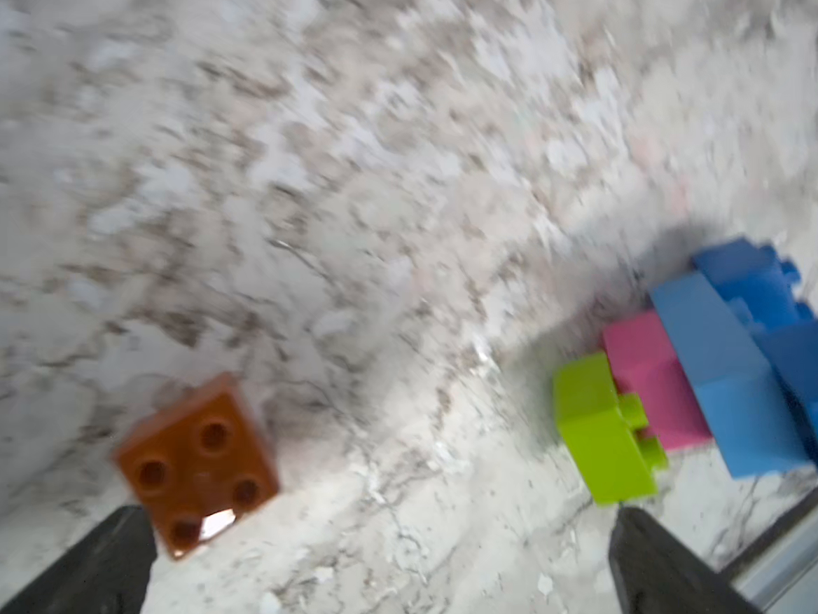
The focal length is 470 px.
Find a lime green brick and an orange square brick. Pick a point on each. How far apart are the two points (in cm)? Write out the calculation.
Lime green brick: pixel (602, 419), depth: about 14.2 cm
Orange square brick: pixel (196, 463), depth: about 12.0 cm
Gap in the image plane: about 11.4 cm
Depth gap = 14.2 - 12.0 = 2.2 cm
Distance = sqrt(gap in the image plane^2 + depth gap^2) = sqrt(11.4^2 + 2.2^2) = 11.6 cm
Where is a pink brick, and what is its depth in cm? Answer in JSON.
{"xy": [644, 364], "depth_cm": 14.9}
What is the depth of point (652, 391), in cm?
14.8
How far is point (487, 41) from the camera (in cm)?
16.2
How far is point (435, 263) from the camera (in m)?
0.159
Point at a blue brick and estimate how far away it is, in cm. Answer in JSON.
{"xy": [728, 372], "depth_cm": 12.7}
